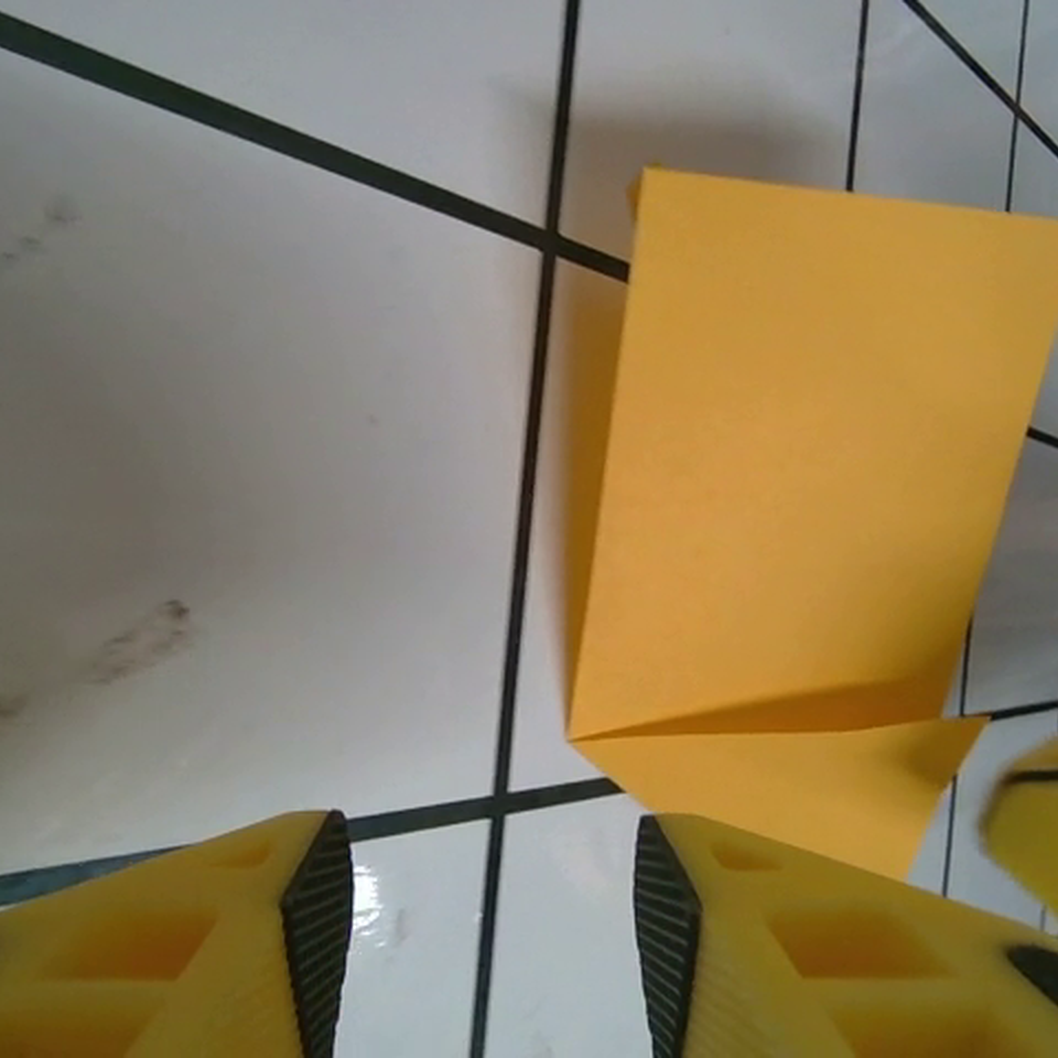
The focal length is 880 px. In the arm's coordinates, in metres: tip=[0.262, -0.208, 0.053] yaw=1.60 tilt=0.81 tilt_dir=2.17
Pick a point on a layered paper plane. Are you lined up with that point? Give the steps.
Layered paper plane: at (834, 351)
Going straight down, the gripper lands at: (289, 755)
Offset right in the picture ≈ 0.089 m
Offset up in the picture ≈ 0.063 m
Picture right, in the arm's axes = (cos(yaw), sin(yaw)) = (cos(1.60), sin(1.60)) = (-0.029, 1.000)
Picture up, in the arm's axes = (-sin(yaw), cos(yaw)) = (-1.000, -0.029)
Move = offset right × picture right + offset up × picture up = 0.089 × (-0.029, 1.000) + 0.063 × (-1.000, -0.029) = (-0.066, 0.087) m
Goal = tip + move = (0.262, -0.208) + (-0.066, 0.087) = (0.196, -0.121) m
Length of the move = √((-0.066)² + 0.087²) = 0.109 m
Lined up (within 0.02 m)? 0.109 ≥ 0.02, so no
